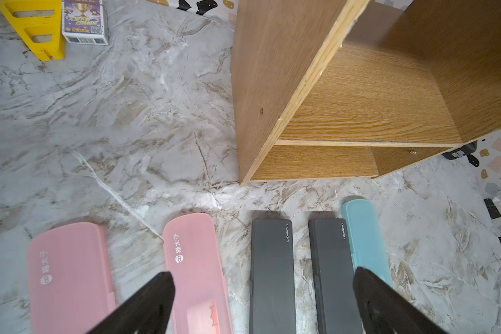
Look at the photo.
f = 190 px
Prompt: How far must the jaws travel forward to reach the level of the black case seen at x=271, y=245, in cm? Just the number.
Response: 15.9

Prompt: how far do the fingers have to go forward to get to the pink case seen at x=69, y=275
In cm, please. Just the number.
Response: 9.6

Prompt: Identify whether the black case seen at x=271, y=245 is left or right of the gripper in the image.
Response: right

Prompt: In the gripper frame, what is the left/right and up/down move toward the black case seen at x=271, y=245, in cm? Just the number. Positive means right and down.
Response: (1.2, 14.6)

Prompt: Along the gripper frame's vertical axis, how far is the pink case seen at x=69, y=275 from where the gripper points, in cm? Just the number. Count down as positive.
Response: 12.7

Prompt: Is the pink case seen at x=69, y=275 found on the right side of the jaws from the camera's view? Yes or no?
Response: No.

